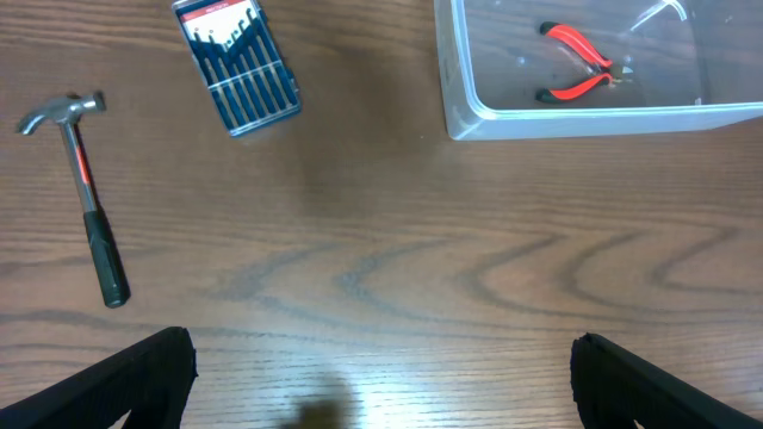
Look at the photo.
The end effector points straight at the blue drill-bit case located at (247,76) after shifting 122 millimetres left and 31 millimetres up.
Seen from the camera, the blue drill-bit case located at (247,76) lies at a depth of 345 millimetres.
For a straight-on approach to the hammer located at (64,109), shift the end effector 273 millimetres left and 9 millimetres up.
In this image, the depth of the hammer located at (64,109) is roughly 328 millimetres.
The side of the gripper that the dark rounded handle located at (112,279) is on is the left.
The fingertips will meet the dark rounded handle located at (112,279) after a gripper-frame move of 223 millimetres left, 114 millimetres down and 188 millimetres forward.
